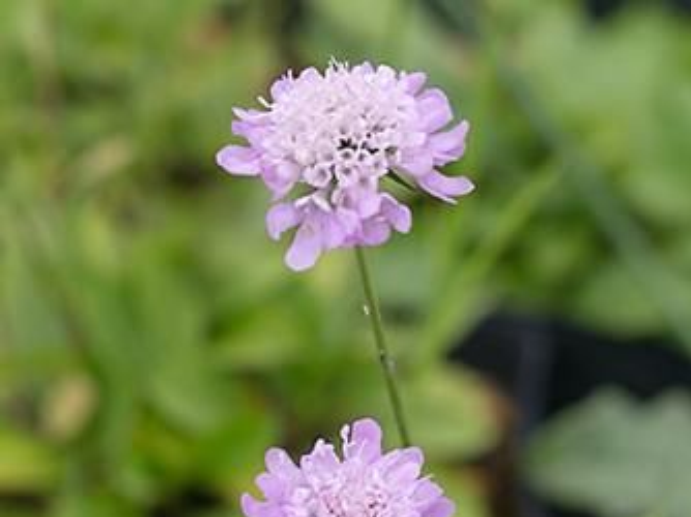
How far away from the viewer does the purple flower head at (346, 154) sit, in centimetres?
45.3 centimetres

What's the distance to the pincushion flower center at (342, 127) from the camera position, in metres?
0.453 metres

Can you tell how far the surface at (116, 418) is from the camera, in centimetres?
75.5 centimetres

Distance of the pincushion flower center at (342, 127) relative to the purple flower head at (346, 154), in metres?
0.004 metres

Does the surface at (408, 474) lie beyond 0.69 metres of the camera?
No

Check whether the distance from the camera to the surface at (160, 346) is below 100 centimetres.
Yes

